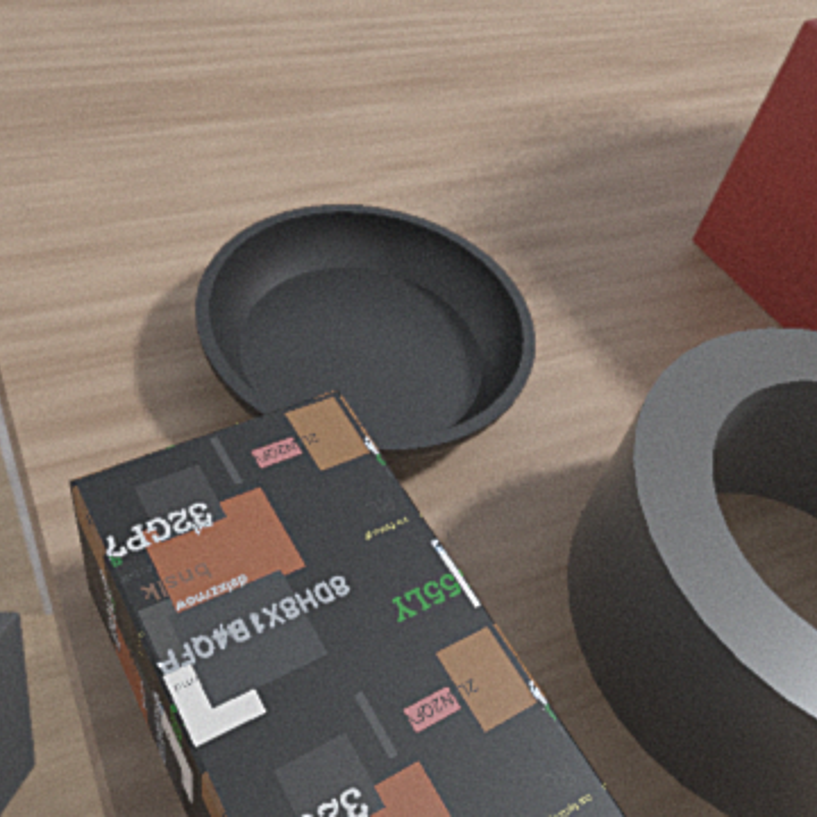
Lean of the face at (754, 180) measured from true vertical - 0°
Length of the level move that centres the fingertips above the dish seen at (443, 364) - 14.7 cm
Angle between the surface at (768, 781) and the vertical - 0°
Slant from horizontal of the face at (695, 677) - 90°
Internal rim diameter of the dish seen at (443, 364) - 8.6 cm
